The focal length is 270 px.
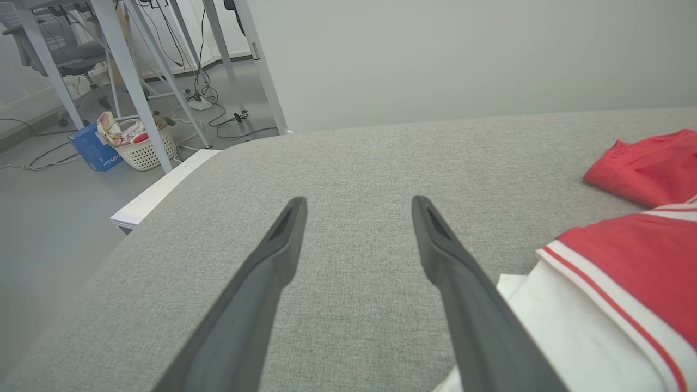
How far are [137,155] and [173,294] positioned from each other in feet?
4.04

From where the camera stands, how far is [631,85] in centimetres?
47.7

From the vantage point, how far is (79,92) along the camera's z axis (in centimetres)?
196.9

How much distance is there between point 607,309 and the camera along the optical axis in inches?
4.73

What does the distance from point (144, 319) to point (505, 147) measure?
36.3 cm

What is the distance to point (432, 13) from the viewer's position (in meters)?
0.47

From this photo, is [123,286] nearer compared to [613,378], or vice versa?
[613,378]

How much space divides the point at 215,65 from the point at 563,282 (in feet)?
10.52

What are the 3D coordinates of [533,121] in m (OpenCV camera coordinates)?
(0.237, -0.084, 0.333)

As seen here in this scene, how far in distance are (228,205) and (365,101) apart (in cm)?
42.4

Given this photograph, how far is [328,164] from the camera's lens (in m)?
0.31

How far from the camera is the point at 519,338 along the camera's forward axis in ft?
0.18

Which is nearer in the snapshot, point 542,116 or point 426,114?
point 542,116

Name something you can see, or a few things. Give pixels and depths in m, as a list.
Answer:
- garment [627,256]: 0.135 m
- white basket [144,150]: 1.128 m
- blue box [95,152]: 1.200 m

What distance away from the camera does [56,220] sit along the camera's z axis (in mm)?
1024

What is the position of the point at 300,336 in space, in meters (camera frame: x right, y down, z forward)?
(-0.030, 0.094, 0.165)

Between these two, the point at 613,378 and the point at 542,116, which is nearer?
the point at 613,378

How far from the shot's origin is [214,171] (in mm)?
366
